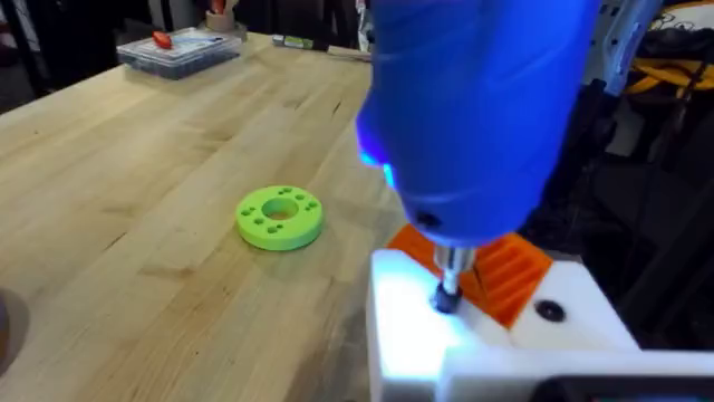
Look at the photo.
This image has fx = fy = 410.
Q1. Is the spot at (262, 150) less than 0.84 meters away from where the picture was taken?
A1. yes

Q2. Is the screwdriver at (474, 112) less than 0.2 meters away from where the picture was taken?
A2. yes

Q3. Is the spot at (488, 126) less than 0.2 meters away from where the picture was taken?
A3. yes

Q4. Is the spot at (316, 284) less than 0.8 meters away from where the picture was taken?
A4. yes

Q5. Is the spot at (144, 67) less than 1.1 meters away from where the picture was taken?
A5. yes

